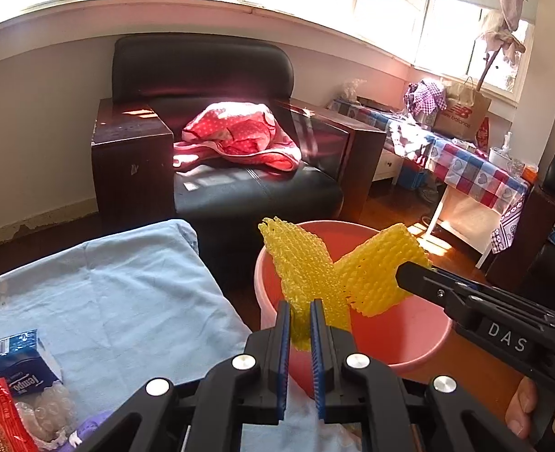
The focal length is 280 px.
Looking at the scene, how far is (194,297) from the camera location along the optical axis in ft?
0.90

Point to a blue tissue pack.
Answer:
[15, 355]

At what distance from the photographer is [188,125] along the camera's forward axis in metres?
0.87

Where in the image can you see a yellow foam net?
(298, 269)

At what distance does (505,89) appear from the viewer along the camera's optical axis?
132.5cm

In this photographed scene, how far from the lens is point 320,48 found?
137.8cm

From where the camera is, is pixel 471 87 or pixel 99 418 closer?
pixel 99 418

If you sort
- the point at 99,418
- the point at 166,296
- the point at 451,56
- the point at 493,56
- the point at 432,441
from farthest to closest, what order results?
1. the point at 451,56
2. the point at 493,56
3. the point at 166,296
4. the point at 99,418
5. the point at 432,441

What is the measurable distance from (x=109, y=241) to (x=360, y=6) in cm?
198.8

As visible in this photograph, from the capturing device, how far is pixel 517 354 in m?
0.07

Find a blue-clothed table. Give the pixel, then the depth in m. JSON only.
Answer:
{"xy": [122, 285], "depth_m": 0.278}

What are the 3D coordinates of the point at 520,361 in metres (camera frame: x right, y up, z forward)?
(0.094, -0.052, 0.069)

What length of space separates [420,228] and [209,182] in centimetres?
127.3

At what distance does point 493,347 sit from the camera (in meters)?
0.08

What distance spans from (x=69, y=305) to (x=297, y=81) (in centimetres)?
159.2

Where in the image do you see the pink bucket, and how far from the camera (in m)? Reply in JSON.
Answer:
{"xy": [398, 341], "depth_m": 0.344}

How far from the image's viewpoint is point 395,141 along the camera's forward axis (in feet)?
4.78

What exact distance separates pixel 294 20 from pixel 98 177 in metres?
1.24

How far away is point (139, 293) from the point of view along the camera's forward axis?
275mm

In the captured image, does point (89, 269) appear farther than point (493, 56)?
No

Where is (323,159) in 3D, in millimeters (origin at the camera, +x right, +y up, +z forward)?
(161, 235, 966)
